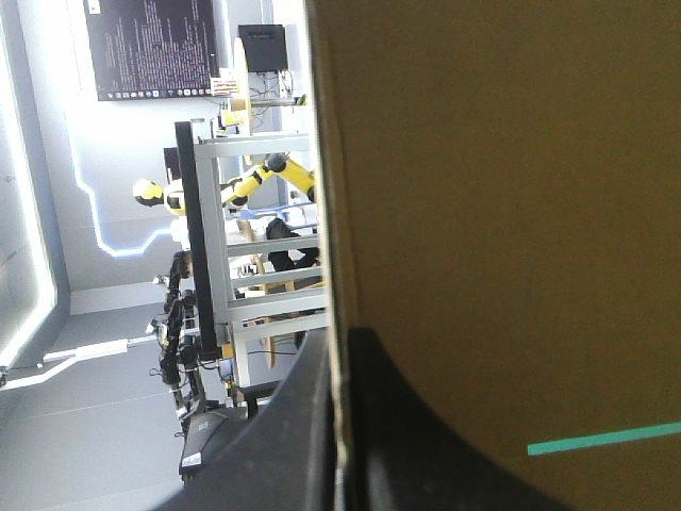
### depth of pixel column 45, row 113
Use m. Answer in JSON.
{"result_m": 5.15}

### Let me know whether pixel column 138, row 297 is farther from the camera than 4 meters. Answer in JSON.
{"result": true}

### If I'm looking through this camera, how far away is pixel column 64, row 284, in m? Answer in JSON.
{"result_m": 5.60}

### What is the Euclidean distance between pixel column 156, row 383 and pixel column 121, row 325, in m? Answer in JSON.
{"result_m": 1.14}

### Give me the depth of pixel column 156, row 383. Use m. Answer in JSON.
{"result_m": 4.65}

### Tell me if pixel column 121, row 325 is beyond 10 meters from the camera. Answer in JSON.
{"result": false}

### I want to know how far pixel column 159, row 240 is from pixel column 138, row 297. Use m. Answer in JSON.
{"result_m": 0.70}

